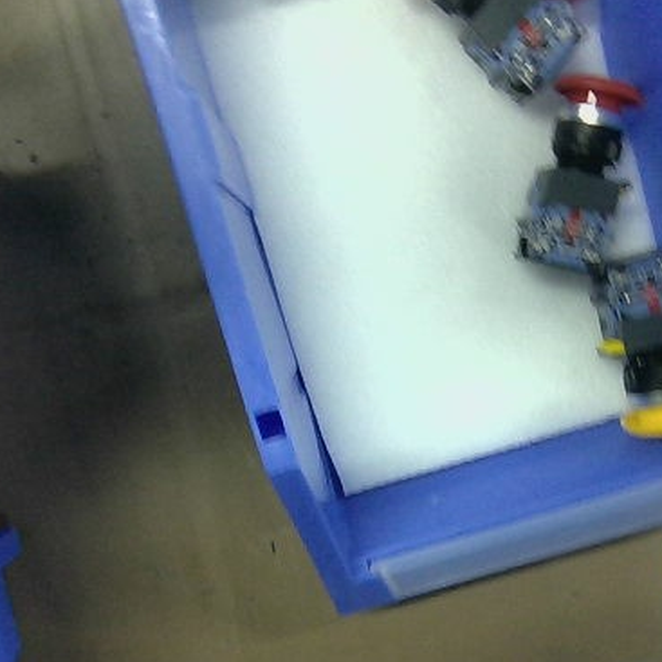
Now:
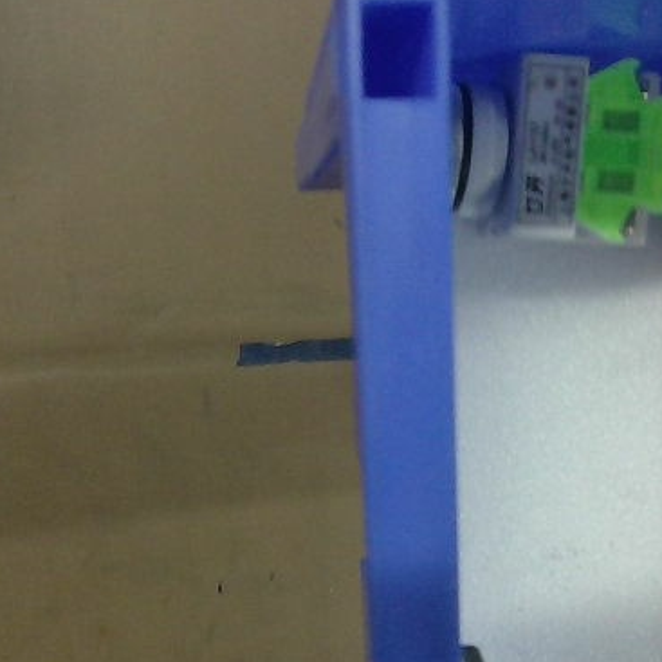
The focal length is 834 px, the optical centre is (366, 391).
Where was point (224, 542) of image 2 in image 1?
out of view
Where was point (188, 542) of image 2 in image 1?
out of view
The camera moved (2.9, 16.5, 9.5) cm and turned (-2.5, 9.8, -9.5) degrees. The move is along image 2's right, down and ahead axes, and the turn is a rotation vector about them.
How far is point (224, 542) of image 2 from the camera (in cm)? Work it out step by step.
Same point in image 1: out of view, so can't triangulate
Depth ≈ 37.7 cm
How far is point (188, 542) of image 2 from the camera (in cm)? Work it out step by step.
Same point in image 1: out of view, so can't triangulate
Depth ≈ 37.4 cm
